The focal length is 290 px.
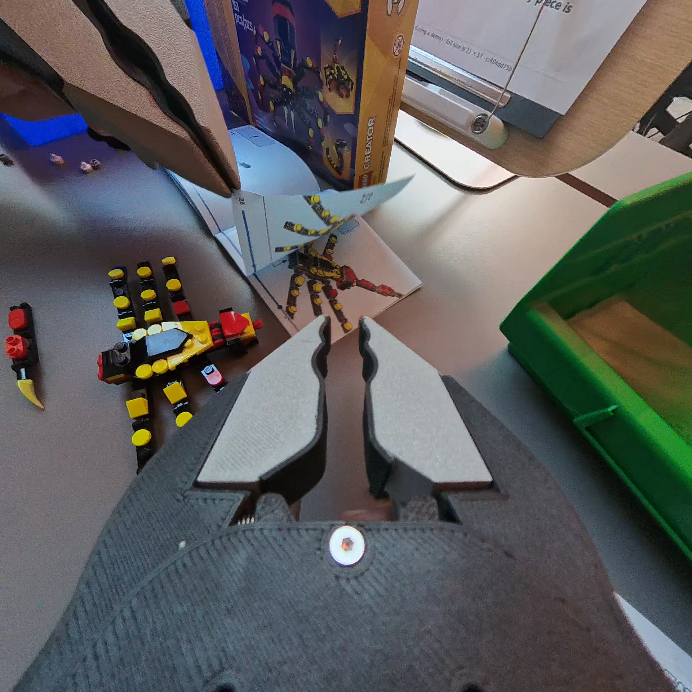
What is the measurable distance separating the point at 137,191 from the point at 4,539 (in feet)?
0.822

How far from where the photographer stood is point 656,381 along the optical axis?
0.192 metres

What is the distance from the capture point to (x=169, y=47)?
0.122 metres

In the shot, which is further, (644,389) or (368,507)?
(644,389)

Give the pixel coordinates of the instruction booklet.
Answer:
[367, 277]

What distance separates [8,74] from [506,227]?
0.323 meters

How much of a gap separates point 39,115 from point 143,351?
0.454 feet

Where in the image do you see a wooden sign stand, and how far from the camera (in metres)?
(561,150), 0.193 metres

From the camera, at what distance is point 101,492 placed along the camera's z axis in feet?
0.468

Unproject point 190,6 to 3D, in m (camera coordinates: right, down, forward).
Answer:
(-0.149, -0.325, 0.278)

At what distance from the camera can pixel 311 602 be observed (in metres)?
0.043

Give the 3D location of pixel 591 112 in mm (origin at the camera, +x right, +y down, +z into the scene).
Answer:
(152, -145, 180)

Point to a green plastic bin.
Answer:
(617,355)

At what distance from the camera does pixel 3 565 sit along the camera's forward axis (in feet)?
0.418

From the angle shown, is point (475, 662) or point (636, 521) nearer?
point (475, 662)

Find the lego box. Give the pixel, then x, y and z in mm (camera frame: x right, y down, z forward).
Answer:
[318,93], at (-21, -188, 217)

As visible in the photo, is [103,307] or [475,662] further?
[103,307]

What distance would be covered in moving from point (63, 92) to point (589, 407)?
262mm

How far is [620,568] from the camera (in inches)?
5.58

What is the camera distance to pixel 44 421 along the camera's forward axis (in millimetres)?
157

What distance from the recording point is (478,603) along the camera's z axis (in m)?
0.043
